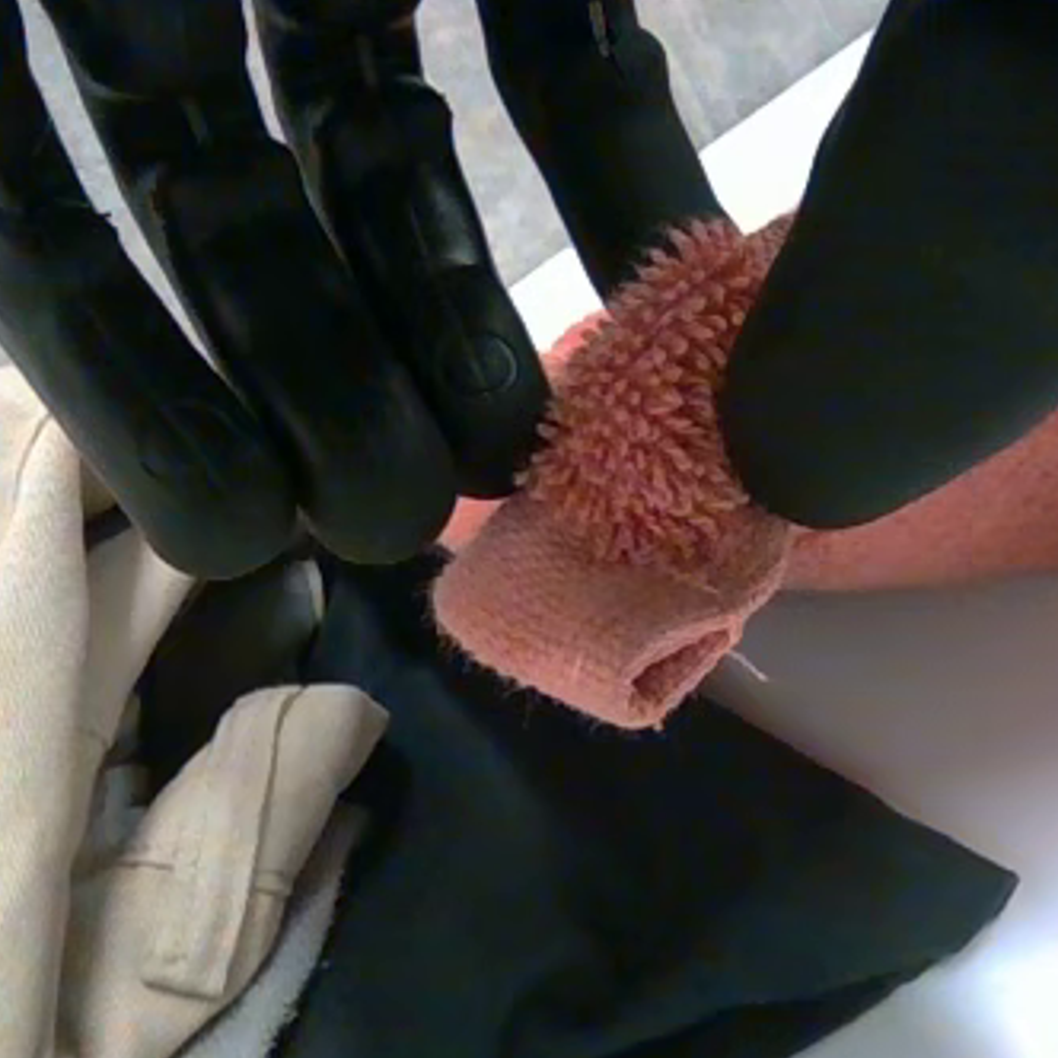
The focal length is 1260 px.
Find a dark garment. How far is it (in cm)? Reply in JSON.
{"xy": [594, 928], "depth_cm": 21.1}
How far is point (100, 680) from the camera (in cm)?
20.2
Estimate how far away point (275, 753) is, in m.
0.211
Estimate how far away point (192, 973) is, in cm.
18.9
